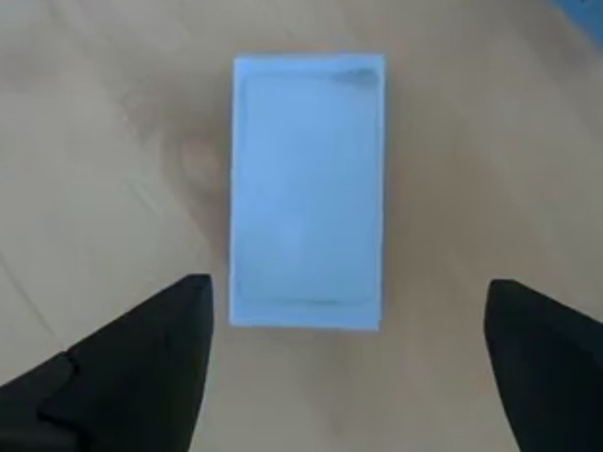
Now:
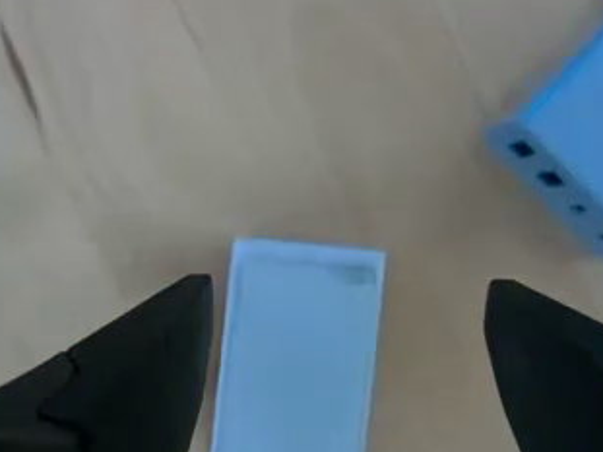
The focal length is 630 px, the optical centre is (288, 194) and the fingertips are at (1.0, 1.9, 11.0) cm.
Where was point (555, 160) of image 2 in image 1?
out of view
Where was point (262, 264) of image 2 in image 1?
[264, 78]
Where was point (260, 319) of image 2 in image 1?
[266, 130]
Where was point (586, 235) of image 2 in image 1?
[593, 24]
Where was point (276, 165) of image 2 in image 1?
out of view
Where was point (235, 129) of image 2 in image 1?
out of view
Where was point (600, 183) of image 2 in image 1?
out of view
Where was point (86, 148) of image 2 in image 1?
out of view
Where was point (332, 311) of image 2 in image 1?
[335, 117]
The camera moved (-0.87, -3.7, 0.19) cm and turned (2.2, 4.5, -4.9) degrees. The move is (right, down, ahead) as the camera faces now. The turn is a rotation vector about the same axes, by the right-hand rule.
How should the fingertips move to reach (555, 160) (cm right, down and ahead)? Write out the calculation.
Match in image 1: out of view, so can't triangulate
Estimated depth ≈ 13.1 cm
Right of the camera = (x - centre x) · depth / focal length = (555 - 288) · 13.1 / 630 = 5.6 cm
Down from the camera = (y - centre y) · depth / focal length = (160 - 194) · 13.1 / 630 = -0.7 cm
From the fingertips = (right, down, depth) - fingertips = (5.6, -0.7, 13.1) - (1.0, 1.9, 11.0) = (4.6, -2.6, 2.1) cm
Between the fingers? no
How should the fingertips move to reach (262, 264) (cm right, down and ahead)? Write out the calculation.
Match in image 1: (264, 78)
Lens distortion: small
With the camera's turn undone = (264, 78) rotated by (-2.2, -4.5, 4.9) degrees = (224, 99)
Disparity in y = 99 - 264 = -165 px
Pixels from centre = 99 - 194 = -95 px
Depth = (focal length · move down - pixels from centre · move ahead) / disparity = (630 · (-3.7) - (-95) · 0.19) / (-165) = (-2331 - (-18.05)) / (-165) = -2312.95 / (-165) = 14.0 cm
Right of the camera = (x - centre x) · depth / focal length = (262 - 288) · 14.0 / 630 = -0.6 cm
Down from the camera = (y - centre y) · depth / focal length = (264 - 194) · 14.0 / 630 = 1.6 cm
From the fingertips = (right, down, depth) - fingertips = (-0.6, 1.6, 14.0) - (1.0, 1.9, 11.0) = (-1.6, -0.3, 3.0) cm
Between the fingers? no
